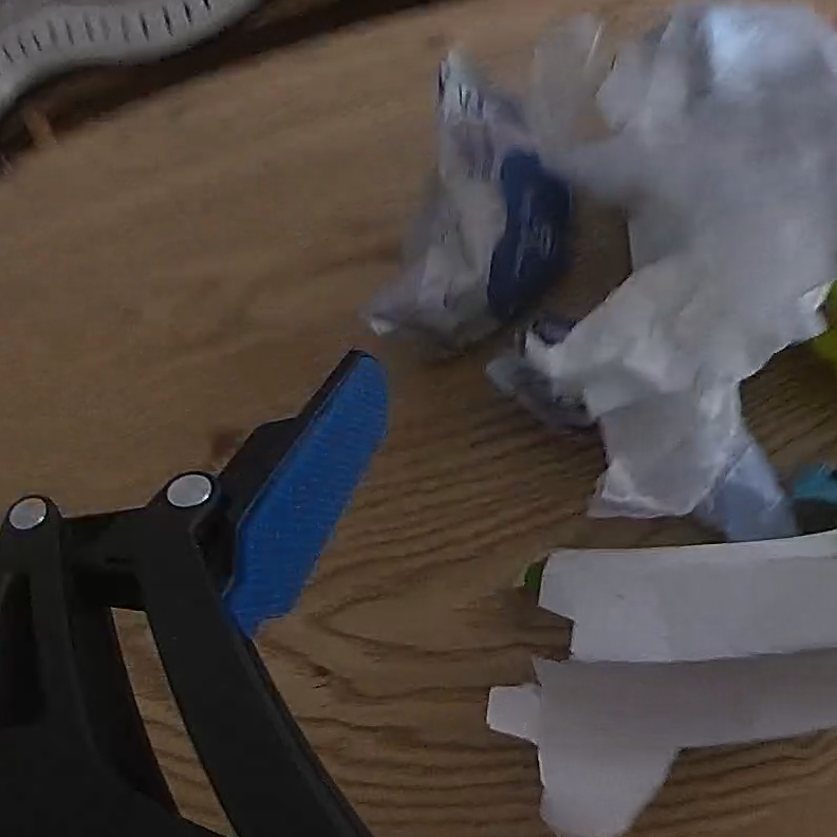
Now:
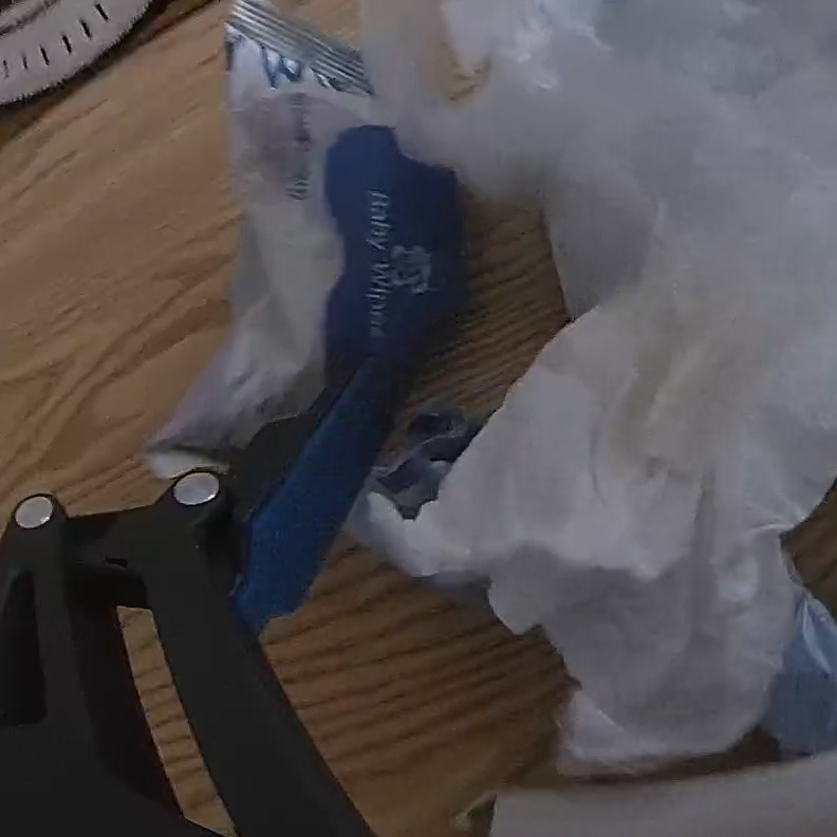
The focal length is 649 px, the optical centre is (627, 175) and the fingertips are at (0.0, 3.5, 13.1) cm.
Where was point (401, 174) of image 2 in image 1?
[540, 180]
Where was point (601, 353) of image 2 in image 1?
[660, 282]
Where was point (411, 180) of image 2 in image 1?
[545, 185]
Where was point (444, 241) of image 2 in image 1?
[560, 224]
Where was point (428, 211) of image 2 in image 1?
[553, 206]
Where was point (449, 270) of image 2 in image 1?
[559, 243]
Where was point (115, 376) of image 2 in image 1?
[275, 289]
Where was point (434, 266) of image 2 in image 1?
[553, 238]
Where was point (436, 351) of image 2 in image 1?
[543, 289]
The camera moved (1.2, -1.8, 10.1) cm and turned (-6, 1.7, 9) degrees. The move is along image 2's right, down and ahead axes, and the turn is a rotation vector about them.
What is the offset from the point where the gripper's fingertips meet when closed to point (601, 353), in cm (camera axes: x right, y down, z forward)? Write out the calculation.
In image 1: (660, 282)
Lens distortion: small
With the camera's turn undone = (660, 282) rotated by (6, -1.7, -9) degrees = (651, 208)
Parallax in y = 208 - 353 = -145 px
Pixels from centre = 208 - 175 = 33 px
Depth = (focal length * move down - pixels from centre * move ahead) / parallax = (649 * (-1.8) - 33 * 10.1) / (-145) = (-1168.2 - 333.3) / (-145) = -1501.5 / (-145) = 10.4 cm
Right of the camera = (x - centre x) * depth / focal length = (601 - 627) * 10.4 / 649 = -0.4 cm
Down from the camera = (y - centre y) * depth / focal length = (353 - 175) * 10.4 / 649 = 2.9 cm
From the fingertips = (right, down, depth) - fingertips = (-0.4, 2.9, 10.4) - (0.0, 3.5, 13.1) = (-0.4, -0.6, -2.7) cm
If I closed now, would that point be between the fingertips? maybe
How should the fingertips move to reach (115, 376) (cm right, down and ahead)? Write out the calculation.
In image 1: (275, 289)
Lens distortion: too large to triangulate
Estimated depth: about 15.6 cm
Right of the camera: about -16.8 cm
Down from the camera: about 6.6 cm
From the fingertips = (right, down, depth) - fingertips = (-16.8, 6.6, 15.6) - (0.0, 3.5, 13.1) = (-16.8, 3.1, 2.5) cm
If I closed now, would that point be between the fingertips? no
